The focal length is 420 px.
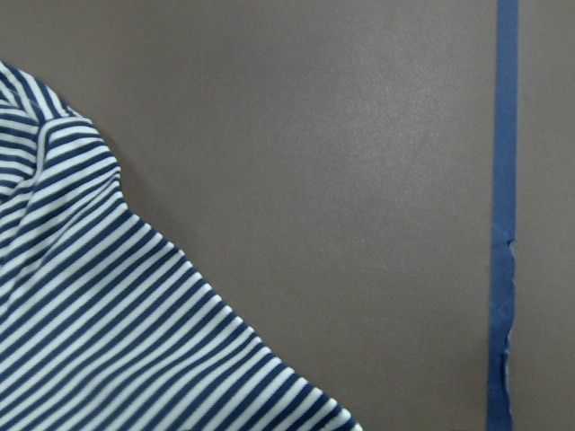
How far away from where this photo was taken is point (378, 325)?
0.553 feet

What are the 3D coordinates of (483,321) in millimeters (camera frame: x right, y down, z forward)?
(79, 43, 168)

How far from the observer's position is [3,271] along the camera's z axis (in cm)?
16.4

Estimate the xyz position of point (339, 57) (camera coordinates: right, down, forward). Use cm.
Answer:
(2.4, -7.5, 19.9)

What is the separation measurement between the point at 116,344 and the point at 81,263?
0.117 feet

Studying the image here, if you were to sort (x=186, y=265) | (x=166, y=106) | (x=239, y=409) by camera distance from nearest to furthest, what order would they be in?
(x=239, y=409) → (x=186, y=265) → (x=166, y=106)

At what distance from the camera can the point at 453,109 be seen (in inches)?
7.54

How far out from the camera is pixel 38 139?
0.576 ft

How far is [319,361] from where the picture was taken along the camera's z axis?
0.165 meters

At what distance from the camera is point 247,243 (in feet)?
0.583

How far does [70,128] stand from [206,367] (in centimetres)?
11.4

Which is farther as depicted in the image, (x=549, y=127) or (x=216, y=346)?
(x=549, y=127)

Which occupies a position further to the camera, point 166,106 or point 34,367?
point 166,106

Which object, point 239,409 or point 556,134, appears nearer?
point 239,409

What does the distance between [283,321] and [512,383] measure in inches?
3.66

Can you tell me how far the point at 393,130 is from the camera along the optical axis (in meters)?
0.189

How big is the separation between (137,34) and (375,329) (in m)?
0.177

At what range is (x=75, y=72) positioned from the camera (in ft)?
0.654

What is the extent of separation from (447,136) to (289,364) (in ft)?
0.398

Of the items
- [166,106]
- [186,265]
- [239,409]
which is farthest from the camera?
[166,106]

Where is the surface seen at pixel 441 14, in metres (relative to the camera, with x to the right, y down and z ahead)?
(0.075, -0.098, 0.204)

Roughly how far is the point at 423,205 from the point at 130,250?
12.6 centimetres

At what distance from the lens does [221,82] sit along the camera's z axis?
197 millimetres
